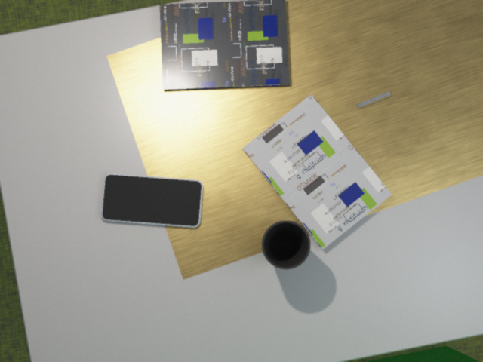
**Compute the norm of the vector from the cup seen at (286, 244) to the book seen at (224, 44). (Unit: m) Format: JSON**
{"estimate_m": 0.31}

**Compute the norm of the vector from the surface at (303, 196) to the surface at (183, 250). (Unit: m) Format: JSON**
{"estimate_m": 0.19}

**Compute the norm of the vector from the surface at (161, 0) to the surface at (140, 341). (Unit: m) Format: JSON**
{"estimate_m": 1.22}

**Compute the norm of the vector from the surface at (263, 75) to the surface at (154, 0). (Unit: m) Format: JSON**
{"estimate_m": 1.06}

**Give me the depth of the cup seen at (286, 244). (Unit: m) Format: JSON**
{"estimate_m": 1.33}

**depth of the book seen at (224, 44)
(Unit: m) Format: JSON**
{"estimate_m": 1.34}

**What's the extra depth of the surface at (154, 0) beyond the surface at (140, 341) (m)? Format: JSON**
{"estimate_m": 1.00}

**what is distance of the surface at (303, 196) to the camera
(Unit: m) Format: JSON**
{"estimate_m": 1.33}

